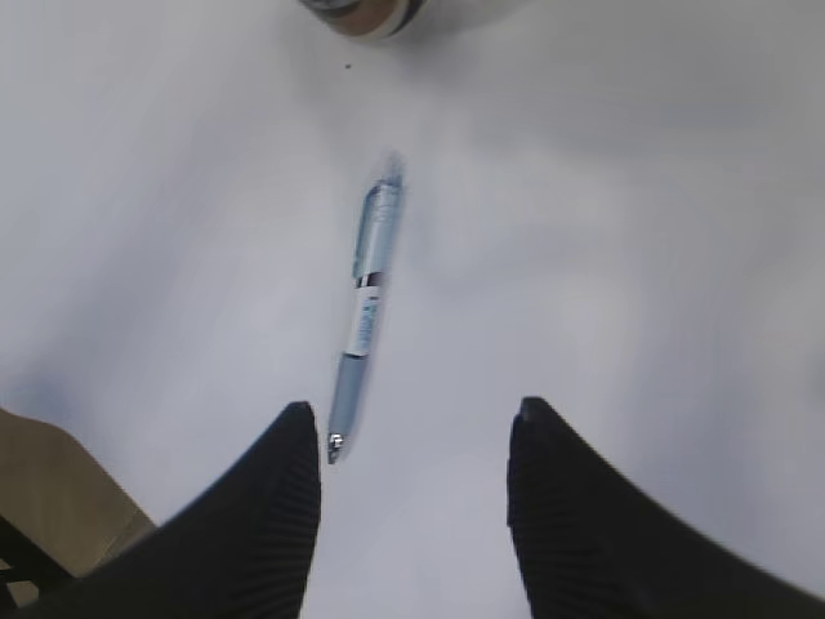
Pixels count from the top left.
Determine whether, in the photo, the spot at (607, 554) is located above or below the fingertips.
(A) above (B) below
B
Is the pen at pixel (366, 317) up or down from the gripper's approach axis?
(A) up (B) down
B
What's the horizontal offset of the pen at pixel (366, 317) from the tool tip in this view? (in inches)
left: 0.7 in
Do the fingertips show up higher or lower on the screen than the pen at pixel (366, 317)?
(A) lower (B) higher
A
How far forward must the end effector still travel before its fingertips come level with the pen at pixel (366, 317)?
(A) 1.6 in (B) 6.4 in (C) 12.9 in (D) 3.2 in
B
